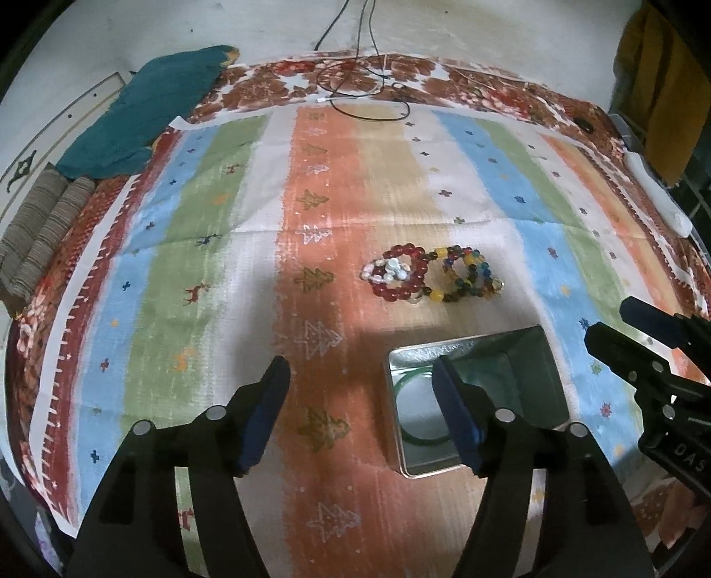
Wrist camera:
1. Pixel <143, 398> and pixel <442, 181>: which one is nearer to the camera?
pixel <143, 398>
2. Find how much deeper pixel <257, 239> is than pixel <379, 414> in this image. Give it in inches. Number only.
3.7
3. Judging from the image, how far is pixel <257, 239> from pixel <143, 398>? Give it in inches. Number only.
9.0
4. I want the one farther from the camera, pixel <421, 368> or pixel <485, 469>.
pixel <421, 368>
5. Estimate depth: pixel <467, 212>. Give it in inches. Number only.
13.7
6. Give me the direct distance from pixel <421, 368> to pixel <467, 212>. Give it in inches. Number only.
9.2
